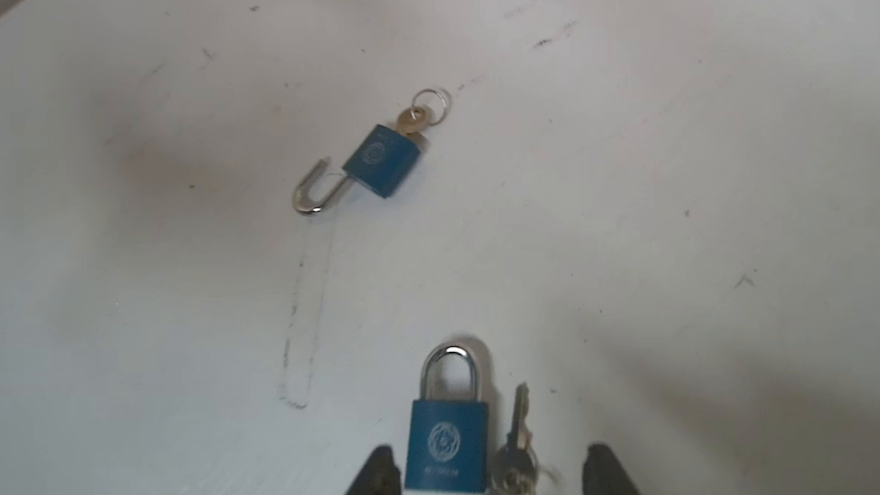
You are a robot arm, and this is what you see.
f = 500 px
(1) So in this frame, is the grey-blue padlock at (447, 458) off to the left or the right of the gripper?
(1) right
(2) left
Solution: 2
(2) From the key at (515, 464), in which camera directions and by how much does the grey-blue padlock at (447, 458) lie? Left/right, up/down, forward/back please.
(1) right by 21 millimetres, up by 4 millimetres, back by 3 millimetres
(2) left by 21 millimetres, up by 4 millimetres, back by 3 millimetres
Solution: 2
